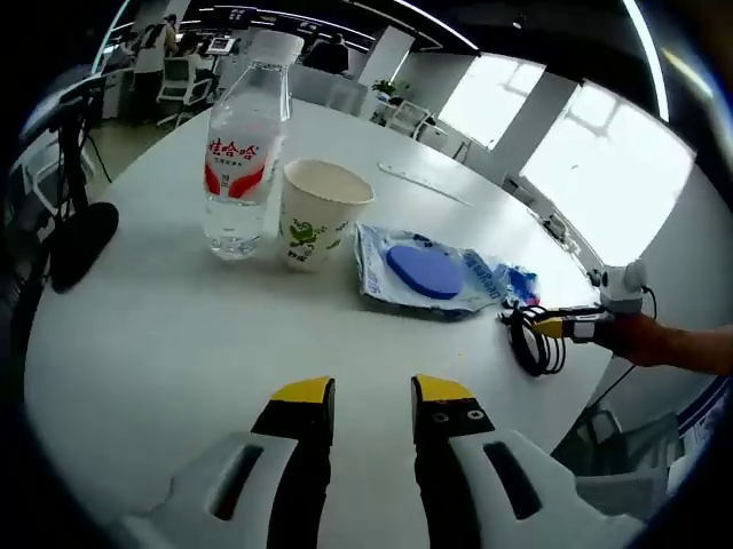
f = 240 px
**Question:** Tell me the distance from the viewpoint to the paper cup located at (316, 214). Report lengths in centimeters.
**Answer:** The paper cup located at (316, 214) sits about 16.3 centimeters away.

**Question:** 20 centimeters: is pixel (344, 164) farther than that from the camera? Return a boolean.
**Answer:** True

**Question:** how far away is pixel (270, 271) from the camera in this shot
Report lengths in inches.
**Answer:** 7.7 inches from the camera.

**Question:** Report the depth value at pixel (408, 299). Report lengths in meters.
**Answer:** Estimated at 0.236 meters.

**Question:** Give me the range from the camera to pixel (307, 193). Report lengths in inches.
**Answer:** Roughly 6.0 inches.

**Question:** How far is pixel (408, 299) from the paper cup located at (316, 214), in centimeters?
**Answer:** The distance is about 12.4 centimeters.

